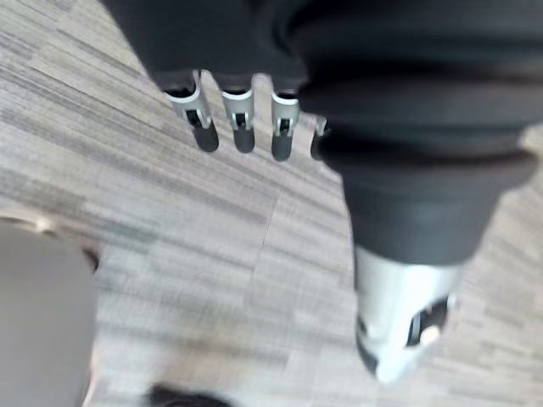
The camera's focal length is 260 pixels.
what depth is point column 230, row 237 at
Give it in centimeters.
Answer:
That's 60.8cm.
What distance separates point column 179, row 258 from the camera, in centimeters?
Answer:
Depth: 55.8cm.
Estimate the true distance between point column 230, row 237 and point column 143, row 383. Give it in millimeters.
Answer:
approx 338mm
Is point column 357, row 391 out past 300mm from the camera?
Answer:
Yes
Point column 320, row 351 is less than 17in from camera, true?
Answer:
No
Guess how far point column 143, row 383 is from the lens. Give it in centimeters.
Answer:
The depth is 51.6cm.
